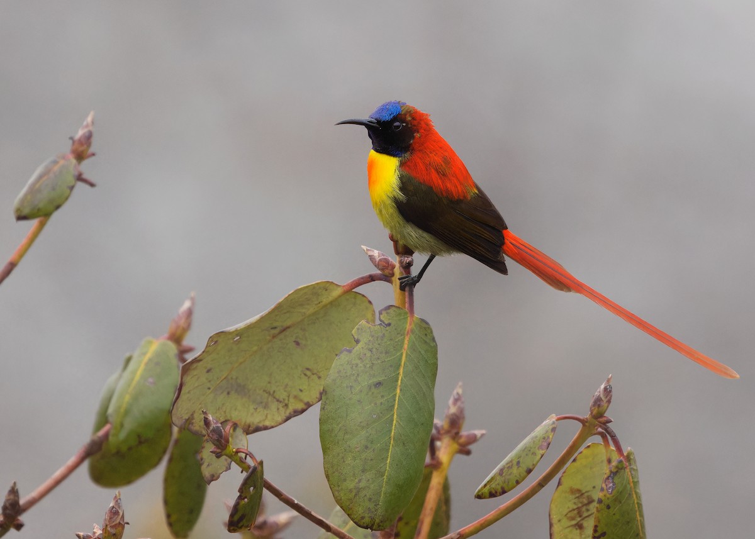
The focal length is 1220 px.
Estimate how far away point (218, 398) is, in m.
0.413
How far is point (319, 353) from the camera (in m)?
0.424
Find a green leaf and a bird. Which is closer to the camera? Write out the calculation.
Green leaf: pixel (379, 417), depth ≈ 38.7 cm
Bird: pixel (460, 212), depth ≈ 50.9 cm
Compare the depths: 38.7 < 50.9
Closer to the camera: green leaf
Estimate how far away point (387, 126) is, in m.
0.520
